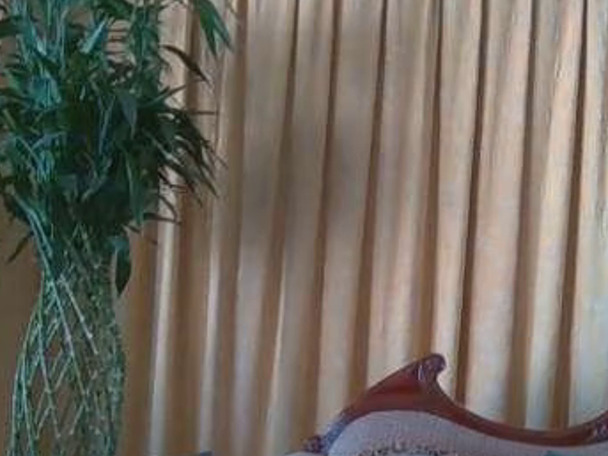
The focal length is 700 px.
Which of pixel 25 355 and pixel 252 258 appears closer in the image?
pixel 25 355

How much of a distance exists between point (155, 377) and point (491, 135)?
150.4 cm

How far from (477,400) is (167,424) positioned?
1.141 metres

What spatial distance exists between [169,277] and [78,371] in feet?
2.467

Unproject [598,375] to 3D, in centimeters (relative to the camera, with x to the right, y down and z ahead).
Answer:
(99.3, 49.4, 225.9)

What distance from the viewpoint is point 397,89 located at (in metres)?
2.544

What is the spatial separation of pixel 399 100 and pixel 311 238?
0.587m

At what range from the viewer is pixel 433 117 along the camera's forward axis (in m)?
2.508

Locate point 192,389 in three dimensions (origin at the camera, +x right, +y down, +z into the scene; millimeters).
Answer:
(-418, 607, 2602)

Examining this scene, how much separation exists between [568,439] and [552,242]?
78.0 cm

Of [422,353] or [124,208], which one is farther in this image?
[422,353]

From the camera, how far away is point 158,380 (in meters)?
2.593

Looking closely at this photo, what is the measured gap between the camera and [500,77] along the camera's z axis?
8.062 feet

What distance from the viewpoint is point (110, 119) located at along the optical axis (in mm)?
1955

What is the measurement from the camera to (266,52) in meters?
2.664

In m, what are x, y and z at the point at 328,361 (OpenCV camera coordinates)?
(0.092, 0.485, 2.509)

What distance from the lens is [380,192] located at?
8.284ft

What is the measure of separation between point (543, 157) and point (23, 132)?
163.4 centimetres

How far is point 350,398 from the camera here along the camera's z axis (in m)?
2.457

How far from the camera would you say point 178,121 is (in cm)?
210.8
